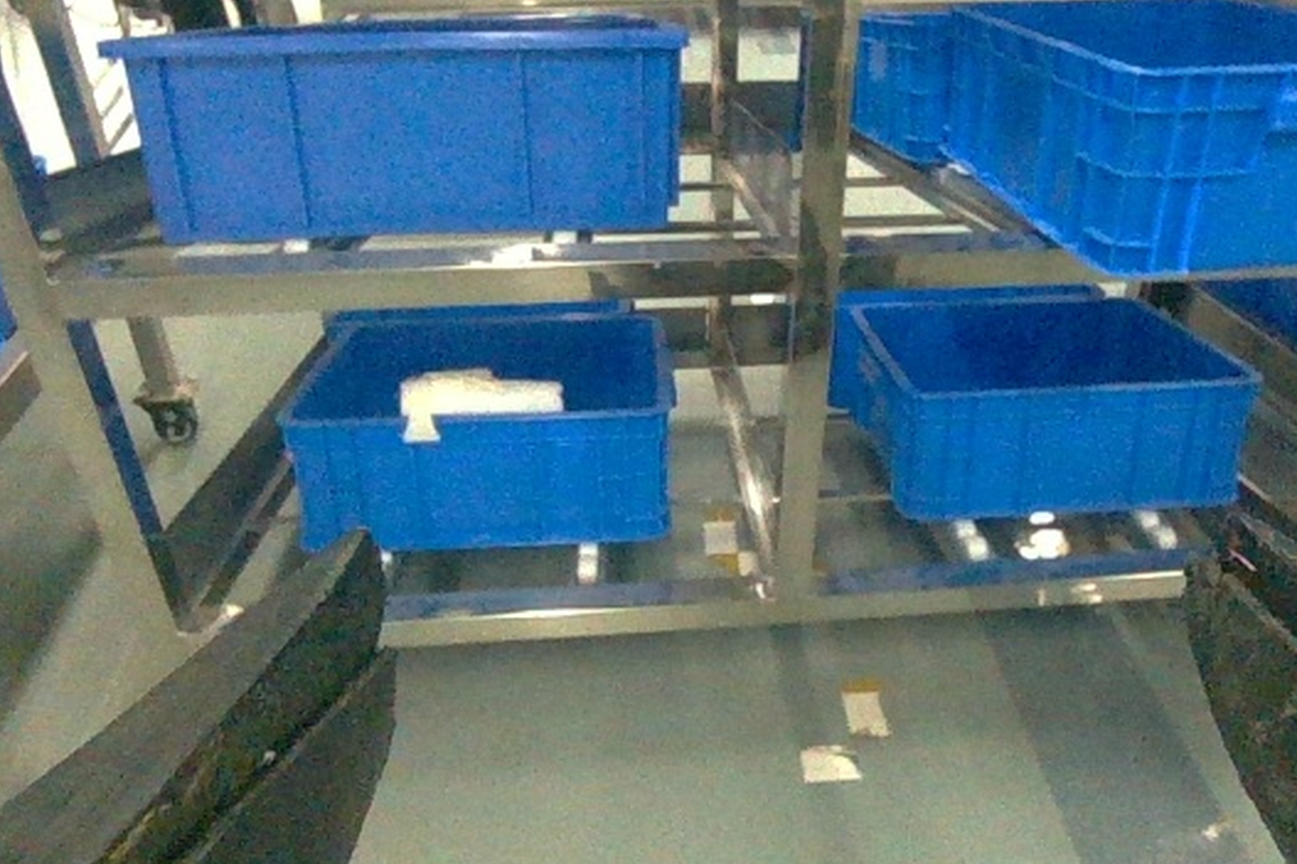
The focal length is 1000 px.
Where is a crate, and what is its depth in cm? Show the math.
Pixel: (577, 476)
Opposite edges: (287, 441), (666, 425)
Apparent size = sqrt((666 - 287)^2 + (441 - 425)^2) = 379 px
Actual size ≈ 40.2 cm
Distance = focal length * actual size / apparent size = 1000 * 40.2 / 379 = 106.1 cm
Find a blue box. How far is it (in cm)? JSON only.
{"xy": [1167, 134], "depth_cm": 72.3}
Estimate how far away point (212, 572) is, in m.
1.10
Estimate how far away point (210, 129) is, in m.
0.82
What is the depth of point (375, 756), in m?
0.10
